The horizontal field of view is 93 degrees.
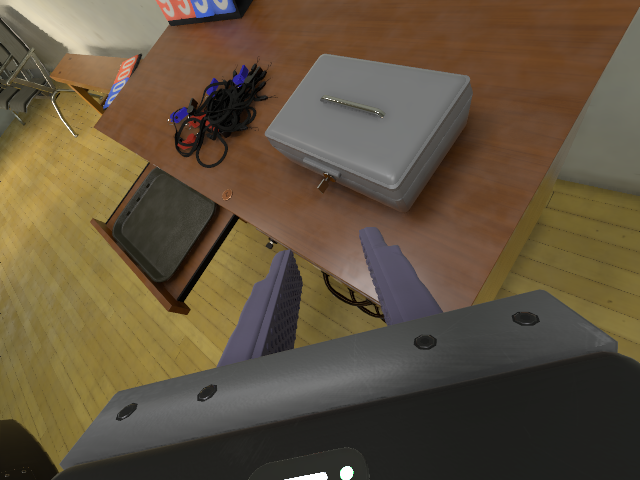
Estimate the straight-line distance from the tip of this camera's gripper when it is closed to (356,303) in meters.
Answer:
0.394

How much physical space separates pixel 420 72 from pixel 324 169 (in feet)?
0.552

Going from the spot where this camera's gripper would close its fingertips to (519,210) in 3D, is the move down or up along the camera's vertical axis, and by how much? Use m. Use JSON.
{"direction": "up", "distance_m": 0.044}

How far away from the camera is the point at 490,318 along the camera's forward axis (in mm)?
65

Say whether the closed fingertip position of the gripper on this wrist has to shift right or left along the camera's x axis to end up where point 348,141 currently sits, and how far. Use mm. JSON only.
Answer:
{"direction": "right", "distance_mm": 31}

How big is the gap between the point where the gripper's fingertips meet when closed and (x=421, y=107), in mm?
268

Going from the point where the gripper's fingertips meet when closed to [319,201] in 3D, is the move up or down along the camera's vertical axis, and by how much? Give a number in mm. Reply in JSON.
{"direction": "up", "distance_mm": 71}

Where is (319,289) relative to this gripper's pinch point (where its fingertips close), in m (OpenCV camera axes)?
(-0.008, 0.198, 1.090)

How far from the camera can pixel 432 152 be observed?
14.27 inches

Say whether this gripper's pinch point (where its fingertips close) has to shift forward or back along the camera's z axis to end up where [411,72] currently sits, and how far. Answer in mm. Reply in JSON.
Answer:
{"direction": "forward", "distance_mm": 200}

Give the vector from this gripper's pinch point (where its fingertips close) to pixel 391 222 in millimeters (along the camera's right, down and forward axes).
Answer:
(91, -34, 228)

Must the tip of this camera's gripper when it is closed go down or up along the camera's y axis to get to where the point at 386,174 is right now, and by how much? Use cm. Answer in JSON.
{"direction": "up", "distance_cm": 8.5}

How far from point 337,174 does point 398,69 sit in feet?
0.518

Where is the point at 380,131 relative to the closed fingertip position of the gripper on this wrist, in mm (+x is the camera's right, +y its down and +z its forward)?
(68, -144, 188)

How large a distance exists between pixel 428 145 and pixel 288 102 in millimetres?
234

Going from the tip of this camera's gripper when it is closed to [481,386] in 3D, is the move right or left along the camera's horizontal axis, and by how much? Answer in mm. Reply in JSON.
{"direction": "right", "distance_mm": 21}

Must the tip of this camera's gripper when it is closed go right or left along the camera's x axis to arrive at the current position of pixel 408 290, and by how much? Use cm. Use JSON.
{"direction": "right", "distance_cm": 2.4}

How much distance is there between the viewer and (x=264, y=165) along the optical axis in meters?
0.563

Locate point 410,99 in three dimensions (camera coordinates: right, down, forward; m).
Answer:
(0.111, -0.172, 0.371)

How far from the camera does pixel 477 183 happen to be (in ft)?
1.256
